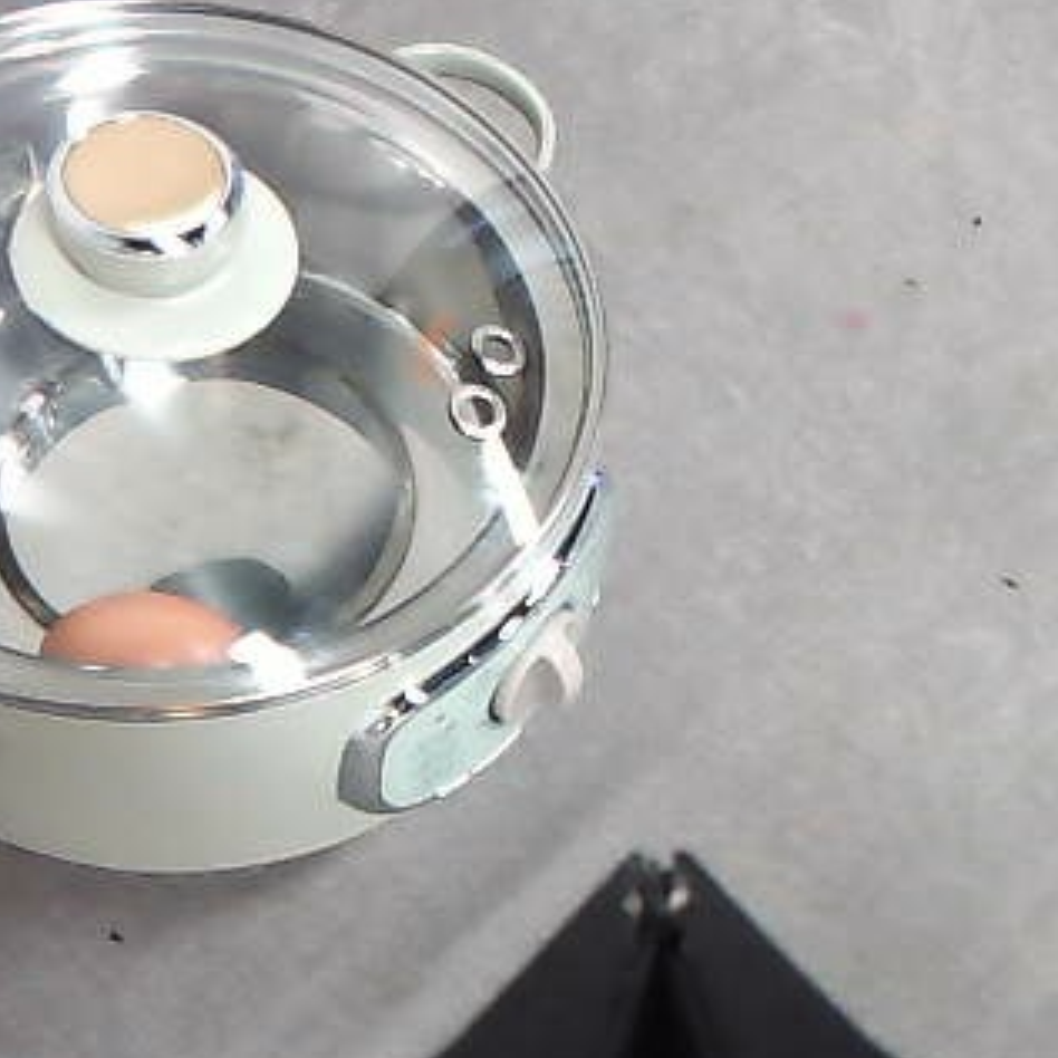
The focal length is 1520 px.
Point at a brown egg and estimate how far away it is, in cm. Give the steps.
Pixel: (138, 627)
Endpoints: (48, 629), (242, 629)
Size in pixels = 242 − 48 = 194 px
True size ≈ 5.2 cm
Depth = focal length × true size ÷ size in pixels = 1520 × 5.2 ÷ 194 = 40.7 cm
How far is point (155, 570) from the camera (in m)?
0.511
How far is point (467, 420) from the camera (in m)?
0.505
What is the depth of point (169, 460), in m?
0.543
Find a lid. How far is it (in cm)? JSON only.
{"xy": [145, 346], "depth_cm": 38.2}
